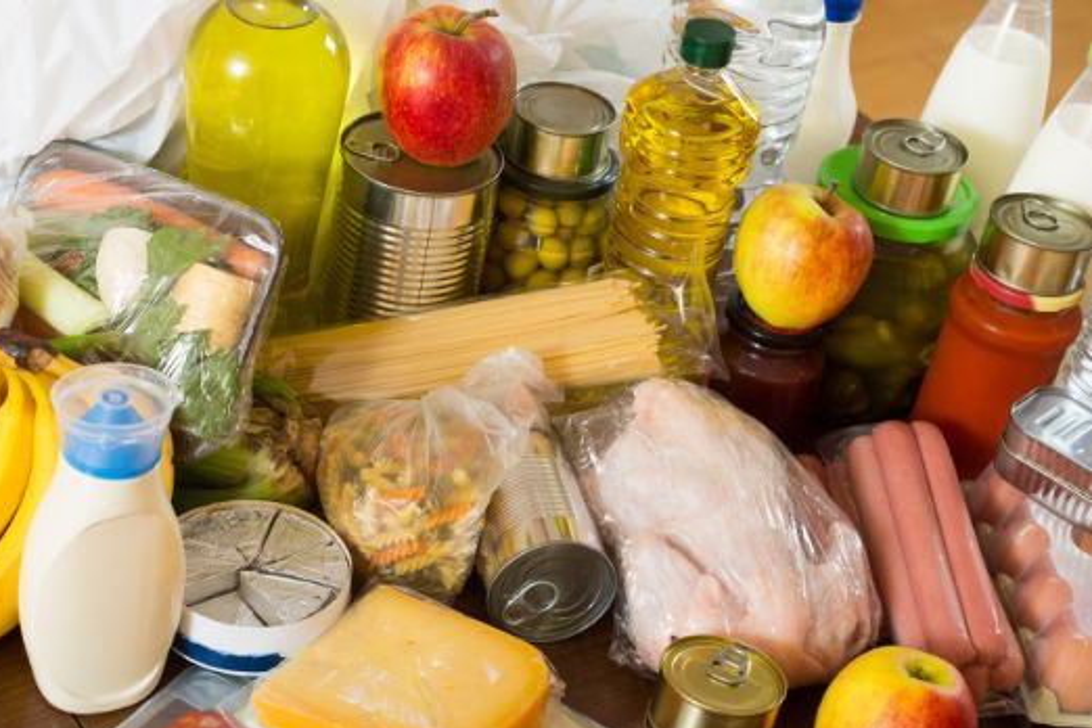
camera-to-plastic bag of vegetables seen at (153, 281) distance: 1.5 meters
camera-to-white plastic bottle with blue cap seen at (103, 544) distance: 1.3 meters
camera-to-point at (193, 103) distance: 1.6 meters
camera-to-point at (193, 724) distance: 1.4 meters
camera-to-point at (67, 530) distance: 1.3 meters
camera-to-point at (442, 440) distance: 1.5 meters
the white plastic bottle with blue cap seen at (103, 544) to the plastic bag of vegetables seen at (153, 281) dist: 0.2 meters
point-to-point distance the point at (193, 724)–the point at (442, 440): 0.2 meters
